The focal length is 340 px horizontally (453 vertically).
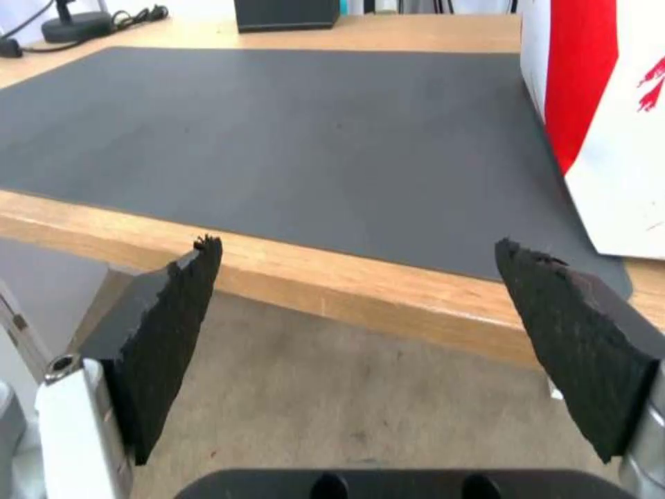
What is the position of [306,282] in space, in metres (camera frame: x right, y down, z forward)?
(-0.017, 0.012, 0.191)

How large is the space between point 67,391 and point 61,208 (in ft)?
0.93

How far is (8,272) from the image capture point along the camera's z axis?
3.119 ft

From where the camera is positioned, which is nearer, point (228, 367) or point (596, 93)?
point (596, 93)

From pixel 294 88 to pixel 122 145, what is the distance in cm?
19.3

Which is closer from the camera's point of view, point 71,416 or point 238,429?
point 71,416

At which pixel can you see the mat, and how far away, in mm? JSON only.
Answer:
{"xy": [312, 125], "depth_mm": 333}

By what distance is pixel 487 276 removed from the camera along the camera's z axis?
0.600 ft

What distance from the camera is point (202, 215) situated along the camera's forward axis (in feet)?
0.81

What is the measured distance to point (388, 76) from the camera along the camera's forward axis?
41.3 cm

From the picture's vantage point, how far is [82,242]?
0.26 m

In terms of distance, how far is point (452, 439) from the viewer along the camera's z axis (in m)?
0.97

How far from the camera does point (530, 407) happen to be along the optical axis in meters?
1.02

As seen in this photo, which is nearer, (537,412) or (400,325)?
(400,325)

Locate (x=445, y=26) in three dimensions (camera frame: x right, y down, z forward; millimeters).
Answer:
(181, -286, 560)

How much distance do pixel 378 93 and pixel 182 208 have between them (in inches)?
9.13

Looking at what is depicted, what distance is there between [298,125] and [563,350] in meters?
0.29

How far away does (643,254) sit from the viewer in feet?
0.58

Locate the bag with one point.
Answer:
[603,104]
